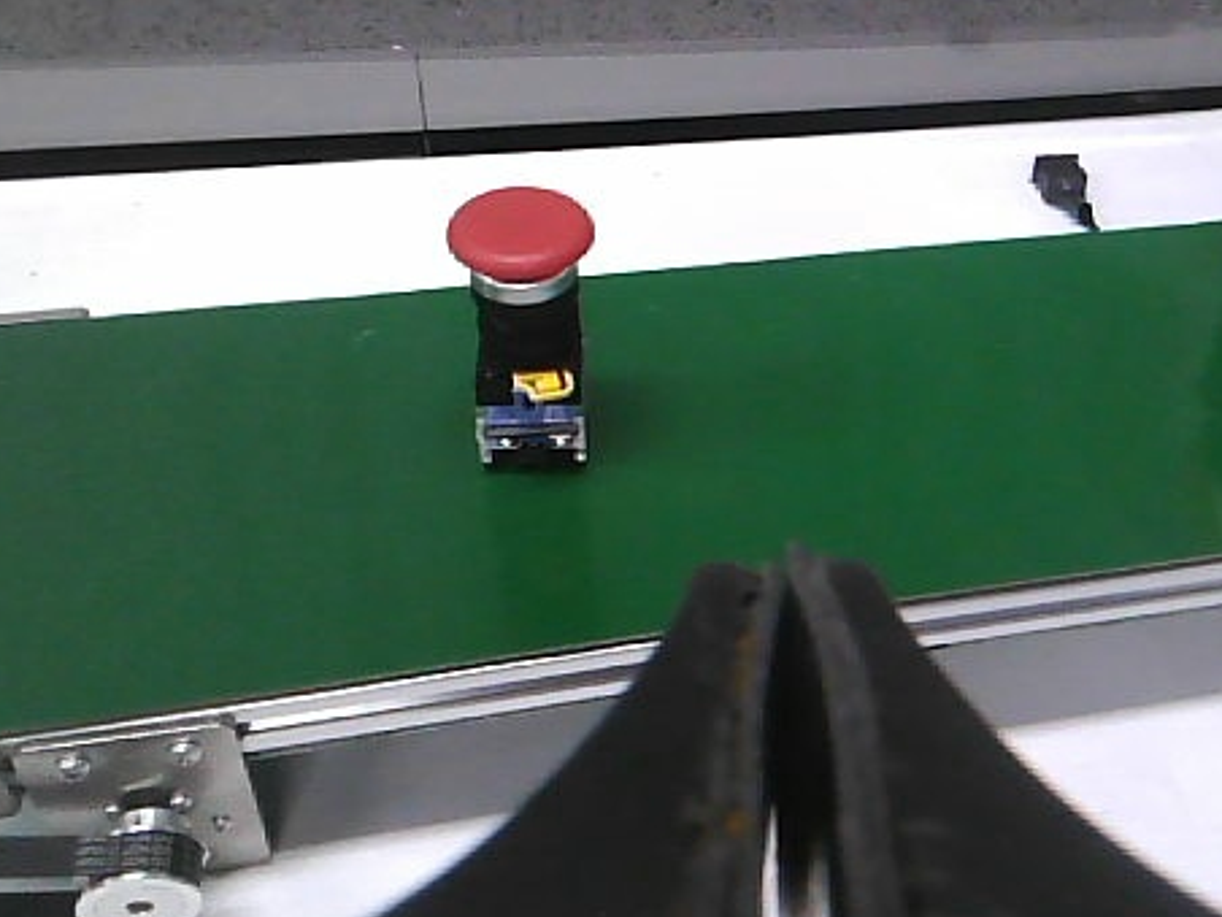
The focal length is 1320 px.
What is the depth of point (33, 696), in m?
0.318
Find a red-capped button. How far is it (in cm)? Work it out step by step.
Pixel: (517, 236)
Endpoints: (447, 235), (593, 235)
Size in the image = 593 − 447 = 146 px
Real size ≈ 3.7 cm
Depth = focal length × real size ÷ size in the image = 1320 × 3.7 ÷ 146 = 33.5 cm
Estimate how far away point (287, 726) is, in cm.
33.0
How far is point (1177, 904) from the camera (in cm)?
6.7
